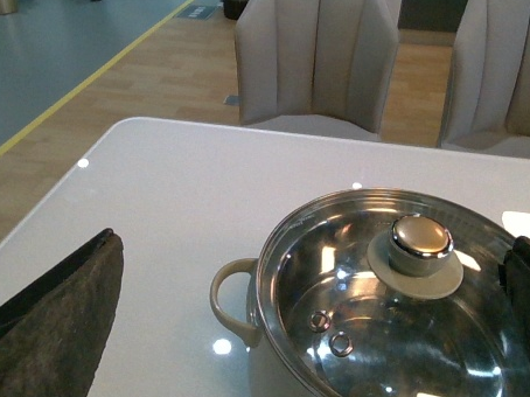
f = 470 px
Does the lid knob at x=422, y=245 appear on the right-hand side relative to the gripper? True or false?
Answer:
true
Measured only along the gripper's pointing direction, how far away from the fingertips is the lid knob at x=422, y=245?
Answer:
about 16.6 cm
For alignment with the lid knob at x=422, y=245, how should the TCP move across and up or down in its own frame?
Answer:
right: 9.7 cm / down: 14.7 cm
